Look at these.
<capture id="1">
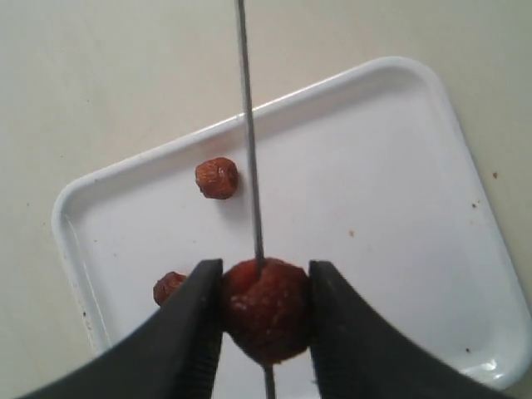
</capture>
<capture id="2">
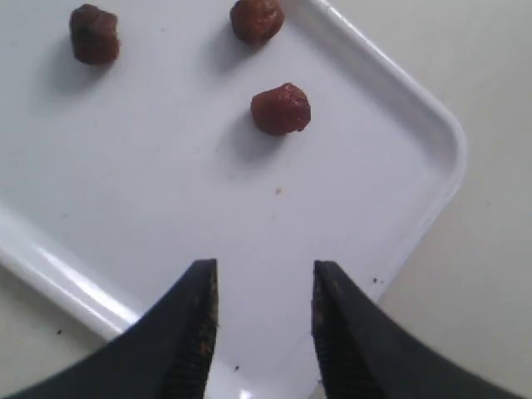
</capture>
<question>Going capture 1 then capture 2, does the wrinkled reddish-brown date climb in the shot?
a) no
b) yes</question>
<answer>b)</answer>
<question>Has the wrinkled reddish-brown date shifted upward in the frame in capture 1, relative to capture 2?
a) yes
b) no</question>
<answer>b)</answer>
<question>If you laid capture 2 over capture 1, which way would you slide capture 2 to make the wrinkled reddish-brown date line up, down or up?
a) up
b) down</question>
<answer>b)</answer>
